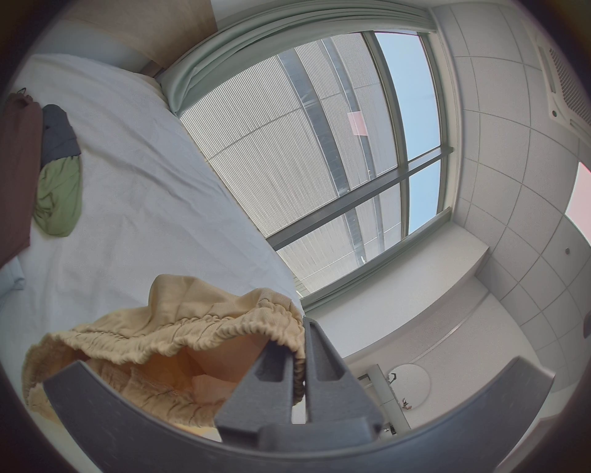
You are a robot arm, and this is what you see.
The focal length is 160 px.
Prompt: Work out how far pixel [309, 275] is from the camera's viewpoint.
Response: 188 cm.

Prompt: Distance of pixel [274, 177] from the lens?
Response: 124 cm.

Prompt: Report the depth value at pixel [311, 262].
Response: 176 cm.

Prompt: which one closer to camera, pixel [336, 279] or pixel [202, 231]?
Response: Pixel [202, 231].

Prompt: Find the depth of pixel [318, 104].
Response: 98 cm.

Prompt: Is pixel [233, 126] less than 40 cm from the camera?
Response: No.

